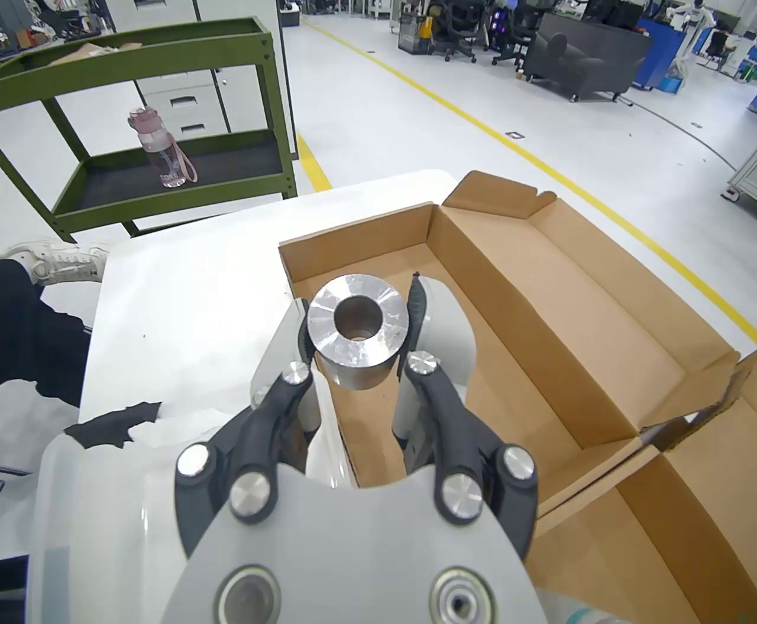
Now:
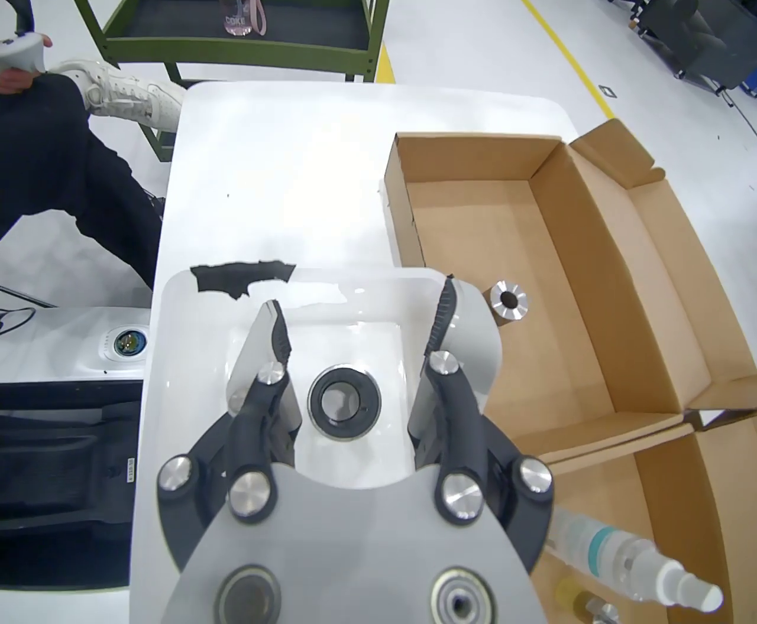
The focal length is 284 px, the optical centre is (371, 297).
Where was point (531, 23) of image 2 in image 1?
[434, 105]
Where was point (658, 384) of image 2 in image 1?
[601, 407]
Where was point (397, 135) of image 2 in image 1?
[279, 245]
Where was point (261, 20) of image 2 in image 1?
[191, 171]
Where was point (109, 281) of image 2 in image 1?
hidden
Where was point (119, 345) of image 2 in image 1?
hidden
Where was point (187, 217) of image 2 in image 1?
[107, 366]
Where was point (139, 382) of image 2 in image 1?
hidden
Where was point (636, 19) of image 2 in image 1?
[520, 70]
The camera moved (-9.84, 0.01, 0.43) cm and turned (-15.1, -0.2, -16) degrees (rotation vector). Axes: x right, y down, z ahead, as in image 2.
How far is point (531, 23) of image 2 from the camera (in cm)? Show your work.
Same point in image 1: (434, 105)
Lens distortion: too large to triangulate
Estimated depth ≈ 179.1 cm
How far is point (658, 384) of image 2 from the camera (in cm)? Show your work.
Same point in image 1: (601, 407)
Lens distortion: too large to triangulate
Estimated depth ≈ 24.1 cm
